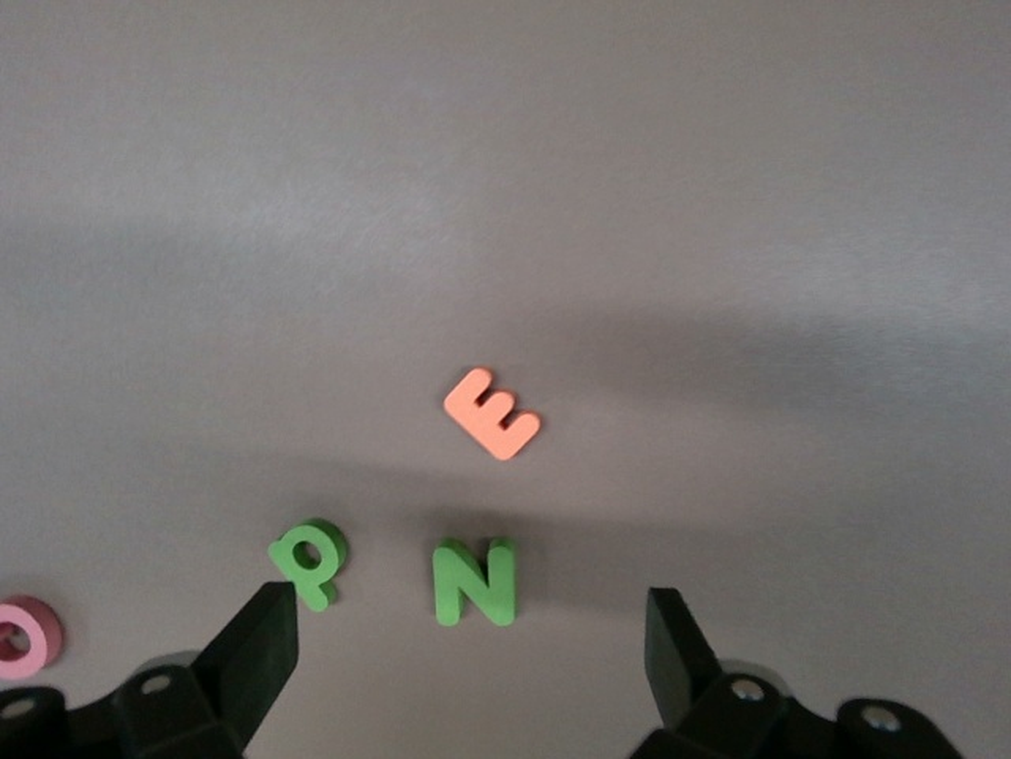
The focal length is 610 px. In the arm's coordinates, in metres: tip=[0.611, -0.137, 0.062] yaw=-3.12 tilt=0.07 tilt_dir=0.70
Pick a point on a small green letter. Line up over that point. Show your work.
Small green letter: at (458, 573)
Where the gripper would land: (492, 527)
Error right in the picture ≈ -0.012 m
Error up in the picture ≈ -0.014 m
Picture right, in the arm's axes = (cos(yaw), sin(yaw)) = (cos(-3.12), sin(-3.12)) = (-1.000, -0.022)
Picture up, in the arm's axes = (-sin(yaw), cos(yaw)) = (0.022, -1.000)
Move = error right × picture right + error up × picture up = -0.012 × (-1.000, -0.022) + (-0.014) × (0.022, -1.000) = (0.012, 0.014) m
New position = tip + move = (0.611, -0.137) + (0.012, 0.014) = (0.623, -0.123) m
Distance to move = √(0.012² + 0.014²) = 0.018 m
Lined up already (within 0.02 m)? 0.018 < 0.02, so yes
